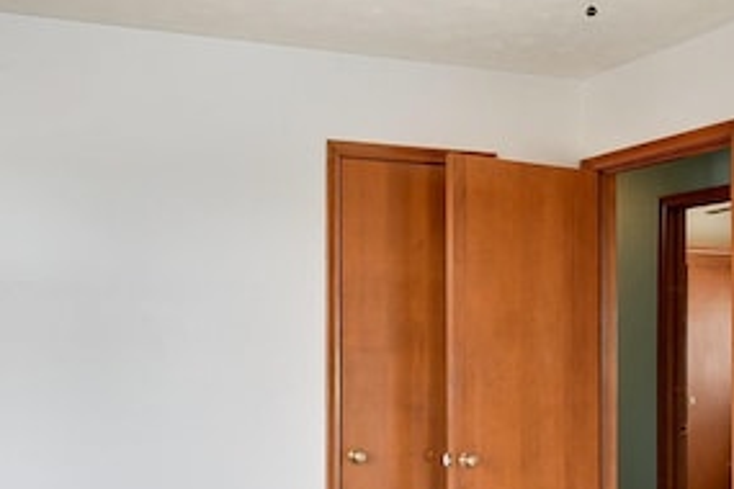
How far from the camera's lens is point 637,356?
5112 millimetres

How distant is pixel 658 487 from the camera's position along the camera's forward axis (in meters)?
4.93

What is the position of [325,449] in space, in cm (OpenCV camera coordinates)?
(-16, 77, 359)

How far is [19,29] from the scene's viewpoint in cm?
329

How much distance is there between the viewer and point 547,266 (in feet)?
12.6

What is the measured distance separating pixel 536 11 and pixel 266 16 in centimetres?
91

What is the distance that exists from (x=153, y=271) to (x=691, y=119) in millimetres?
2027

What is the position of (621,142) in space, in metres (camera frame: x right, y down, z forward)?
(1.02, -0.40, 4.01)

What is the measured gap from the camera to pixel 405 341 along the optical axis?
380cm

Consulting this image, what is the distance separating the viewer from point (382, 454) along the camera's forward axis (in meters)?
3.72

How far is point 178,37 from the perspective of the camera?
3513 mm

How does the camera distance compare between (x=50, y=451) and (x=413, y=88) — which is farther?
(x=413, y=88)

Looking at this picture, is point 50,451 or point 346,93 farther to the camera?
point 346,93

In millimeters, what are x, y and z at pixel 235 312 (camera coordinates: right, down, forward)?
(-477, 251, 3499)

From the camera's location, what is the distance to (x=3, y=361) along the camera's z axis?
313cm

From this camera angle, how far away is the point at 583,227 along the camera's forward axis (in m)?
4.00

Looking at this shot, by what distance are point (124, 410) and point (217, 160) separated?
0.95m

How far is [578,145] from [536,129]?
215 mm

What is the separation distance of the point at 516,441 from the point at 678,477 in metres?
1.71

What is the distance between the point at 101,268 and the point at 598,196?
205 cm
